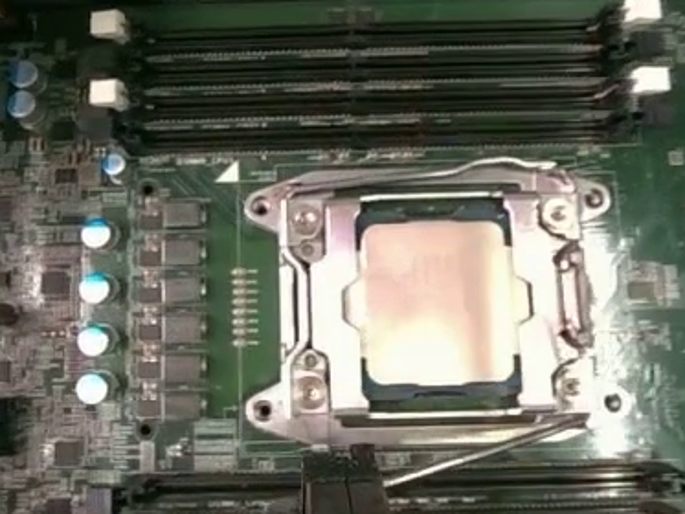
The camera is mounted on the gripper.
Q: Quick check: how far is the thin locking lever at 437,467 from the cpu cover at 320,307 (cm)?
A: Estimated: 5.2 centimeters.
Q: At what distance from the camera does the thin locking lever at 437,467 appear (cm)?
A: 19.8 centimeters from the camera.
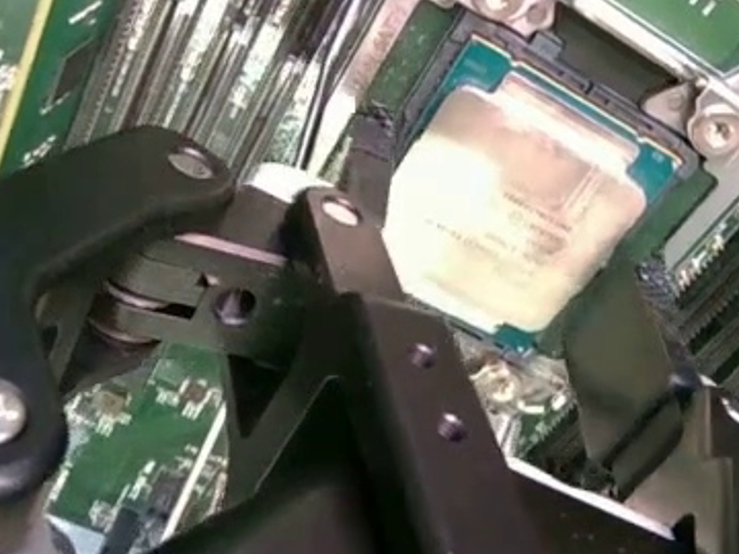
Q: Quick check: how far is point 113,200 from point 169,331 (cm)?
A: Estimated: 1.9 centimeters.
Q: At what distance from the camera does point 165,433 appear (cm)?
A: 20.2 centimeters from the camera.
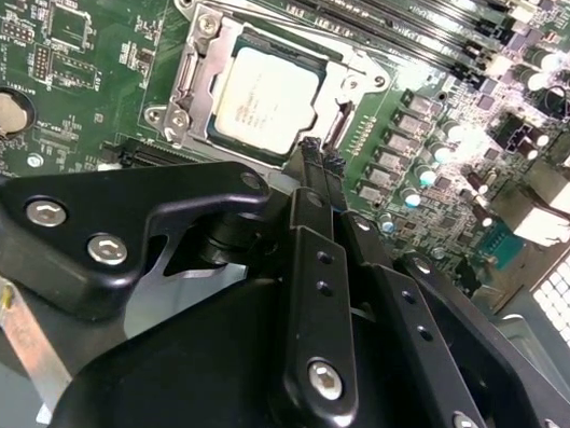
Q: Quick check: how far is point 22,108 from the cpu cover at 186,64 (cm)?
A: Estimated: 8.3 centimeters.
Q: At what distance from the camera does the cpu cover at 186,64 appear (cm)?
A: 18.8 centimeters from the camera.
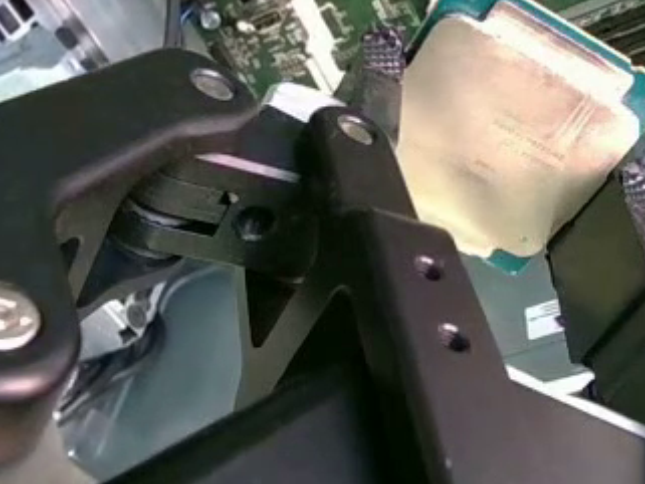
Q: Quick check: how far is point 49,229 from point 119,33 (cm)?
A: Estimated: 31.0 centimeters.
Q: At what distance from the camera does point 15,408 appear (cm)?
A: 6.5 centimeters from the camera.
